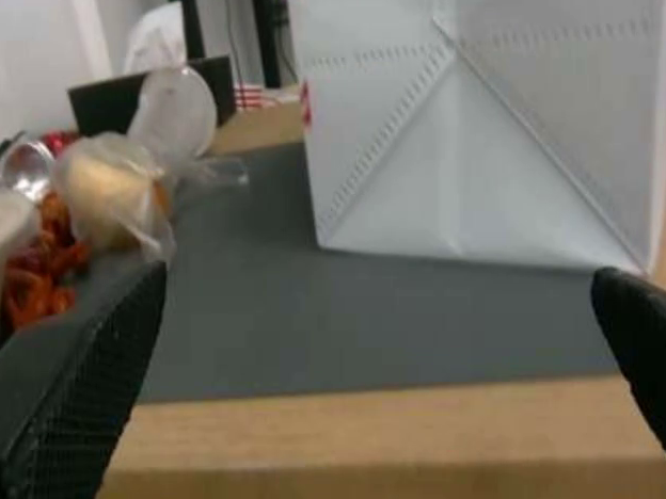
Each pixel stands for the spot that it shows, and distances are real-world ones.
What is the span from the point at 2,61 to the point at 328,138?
0.815 m

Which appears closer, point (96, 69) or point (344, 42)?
point (344, 42)

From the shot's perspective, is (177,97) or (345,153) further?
(177,97)

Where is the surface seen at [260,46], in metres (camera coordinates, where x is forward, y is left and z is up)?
(1.451, 0.202, 0.427)

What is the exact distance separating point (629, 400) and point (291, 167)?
385mm

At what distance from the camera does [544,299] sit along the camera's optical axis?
0.249 m

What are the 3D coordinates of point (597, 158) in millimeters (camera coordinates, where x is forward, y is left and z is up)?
(248, -127, 33)

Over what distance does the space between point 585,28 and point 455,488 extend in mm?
166

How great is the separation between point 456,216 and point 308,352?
105mm

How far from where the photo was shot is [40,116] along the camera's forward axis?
880 millimetres

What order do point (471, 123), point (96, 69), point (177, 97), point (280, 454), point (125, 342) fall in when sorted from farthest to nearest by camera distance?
point (96, 69) → point (177, 97) → point (471, 123) → point (280, 454) → point (125, 342)

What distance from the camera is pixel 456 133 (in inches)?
11.11

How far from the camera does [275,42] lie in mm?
1485

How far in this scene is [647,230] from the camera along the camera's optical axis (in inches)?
9.59

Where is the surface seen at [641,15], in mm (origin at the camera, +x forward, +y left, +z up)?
(221, -132, 75)

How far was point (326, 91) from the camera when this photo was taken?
0.309m

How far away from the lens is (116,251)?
0.414 metres

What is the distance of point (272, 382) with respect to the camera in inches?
9.43

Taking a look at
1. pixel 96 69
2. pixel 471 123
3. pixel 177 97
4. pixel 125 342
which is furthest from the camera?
pixel 96 69

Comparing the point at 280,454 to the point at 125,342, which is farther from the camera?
the point at 280,454

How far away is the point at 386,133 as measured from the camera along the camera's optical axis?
30.0 cm

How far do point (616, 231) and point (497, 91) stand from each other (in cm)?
7.8

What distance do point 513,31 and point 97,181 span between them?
31.4 cm
